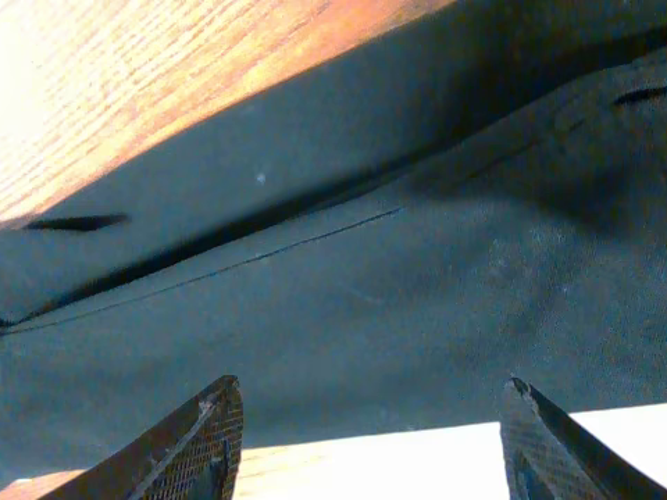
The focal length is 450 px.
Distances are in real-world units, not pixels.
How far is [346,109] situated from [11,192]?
10.01 inches

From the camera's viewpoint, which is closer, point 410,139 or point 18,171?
point 410,139

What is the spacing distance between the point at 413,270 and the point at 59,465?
286 mm

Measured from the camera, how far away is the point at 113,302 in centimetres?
27.3

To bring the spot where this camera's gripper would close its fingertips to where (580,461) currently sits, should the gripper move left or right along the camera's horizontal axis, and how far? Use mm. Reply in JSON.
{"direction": "right", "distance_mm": 26}

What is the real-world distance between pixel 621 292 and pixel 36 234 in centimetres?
33.2

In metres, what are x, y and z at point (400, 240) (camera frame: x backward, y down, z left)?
(-0.203, -0.004, -0.031)

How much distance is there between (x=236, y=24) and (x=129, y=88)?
8.0 centimetres

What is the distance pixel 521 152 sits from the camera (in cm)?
17.4

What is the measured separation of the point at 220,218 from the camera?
0.806 feet

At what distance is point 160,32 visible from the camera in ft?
0.852

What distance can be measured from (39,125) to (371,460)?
29.3 cm

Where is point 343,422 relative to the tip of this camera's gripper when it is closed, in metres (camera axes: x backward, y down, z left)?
(-0.127, 0.051, 0.003)

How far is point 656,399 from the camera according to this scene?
16.4 cm

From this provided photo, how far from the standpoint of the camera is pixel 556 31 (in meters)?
0.171

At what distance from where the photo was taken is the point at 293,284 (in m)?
0.226

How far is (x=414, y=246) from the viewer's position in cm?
20.1

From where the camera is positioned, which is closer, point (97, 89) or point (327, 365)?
point (327, 365)

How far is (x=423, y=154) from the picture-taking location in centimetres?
19.7

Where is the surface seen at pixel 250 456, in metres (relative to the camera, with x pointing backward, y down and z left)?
(-0.251, 0.113, 0.044)

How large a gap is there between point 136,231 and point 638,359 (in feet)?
0.852

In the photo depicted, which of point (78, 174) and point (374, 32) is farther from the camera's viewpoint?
point (78, 174)

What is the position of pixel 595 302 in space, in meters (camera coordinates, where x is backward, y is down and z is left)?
(-0.170, 0.021, -0.104)

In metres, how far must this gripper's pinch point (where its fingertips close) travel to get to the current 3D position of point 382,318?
0.116

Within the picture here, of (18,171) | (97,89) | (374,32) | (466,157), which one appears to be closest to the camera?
(466,157)

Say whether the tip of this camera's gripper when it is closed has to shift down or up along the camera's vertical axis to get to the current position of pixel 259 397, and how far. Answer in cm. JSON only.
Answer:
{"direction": "down", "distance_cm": 4.4}

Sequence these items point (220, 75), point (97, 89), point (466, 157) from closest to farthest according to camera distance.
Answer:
point (466, 157)
point (220, 75)
point (97, 89)
